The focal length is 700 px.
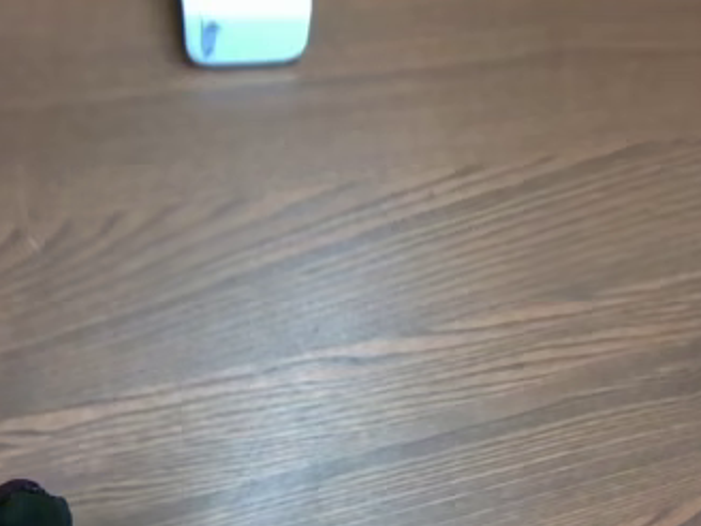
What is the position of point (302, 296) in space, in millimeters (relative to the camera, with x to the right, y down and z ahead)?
(-32, 23, 481)

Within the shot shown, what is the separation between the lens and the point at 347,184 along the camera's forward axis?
20.38 inches

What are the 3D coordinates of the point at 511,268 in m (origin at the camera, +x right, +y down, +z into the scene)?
(0.122, 0.004, 0.521)

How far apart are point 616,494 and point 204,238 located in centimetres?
34.0

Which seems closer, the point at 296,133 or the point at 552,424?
the point at 552,424

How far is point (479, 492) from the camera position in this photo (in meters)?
0.46

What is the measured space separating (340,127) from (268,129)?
5.5 centimetres

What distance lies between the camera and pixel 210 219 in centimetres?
48.8

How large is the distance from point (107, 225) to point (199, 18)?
0.15m

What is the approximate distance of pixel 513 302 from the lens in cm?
51.1

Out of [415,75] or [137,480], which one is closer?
[137,480]

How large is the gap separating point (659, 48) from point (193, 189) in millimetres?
444

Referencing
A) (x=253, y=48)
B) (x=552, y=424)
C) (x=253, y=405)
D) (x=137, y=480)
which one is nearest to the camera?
(x=137, y=480)

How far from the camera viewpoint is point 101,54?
51.6 centimetres

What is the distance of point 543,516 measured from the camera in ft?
1.51

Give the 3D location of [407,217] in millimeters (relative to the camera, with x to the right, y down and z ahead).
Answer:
(43, -34, 518)

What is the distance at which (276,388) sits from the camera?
456mm

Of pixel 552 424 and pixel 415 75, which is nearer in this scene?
pixel 552 424

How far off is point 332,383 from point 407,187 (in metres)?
0.16

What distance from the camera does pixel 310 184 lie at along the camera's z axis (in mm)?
512

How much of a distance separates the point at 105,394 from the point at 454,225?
0.883 feet

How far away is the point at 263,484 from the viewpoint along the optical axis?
43.4cm

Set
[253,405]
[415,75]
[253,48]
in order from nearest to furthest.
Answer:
[253,405], [253,48], [415,75]
